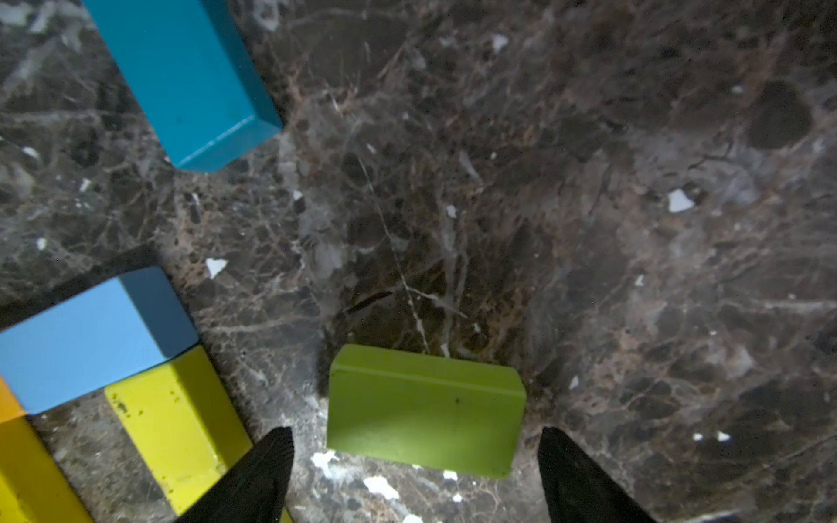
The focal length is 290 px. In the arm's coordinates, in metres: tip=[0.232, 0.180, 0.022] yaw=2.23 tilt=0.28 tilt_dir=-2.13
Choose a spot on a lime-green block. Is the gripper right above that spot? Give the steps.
Lime-green block: at (425, 408)
Spot straight below the gripper: (416, 436)
Error right in the picture ≈ 0.003 m
Error up in the picture ≈ 0.012 m
Picture right, in the arm's axes = (cos(yaw), sin(yaw)) = (cos(2.23), sin(2.23)) = (-0.612, 0.790)
Picture up, in the arm's axes = (-sin(yaw), cos(yaw)) = (-0.790, -0.612)
Move = error right × picture right + error up × picture up = 0.003 × (-0.612, 0.790) + 0.012 × (-0.790, -0.612) = (-0.011, -0.005) m
New position = tip + move = (0.232, 0.180) + (-0.011, -0.005) = (0.221, 0.175) m
Length of the move = √((-0.011)² + (-0.005)²) = 0.012 m
Lined up (within 0.02 m)? 0.012 < 0.02, so yes
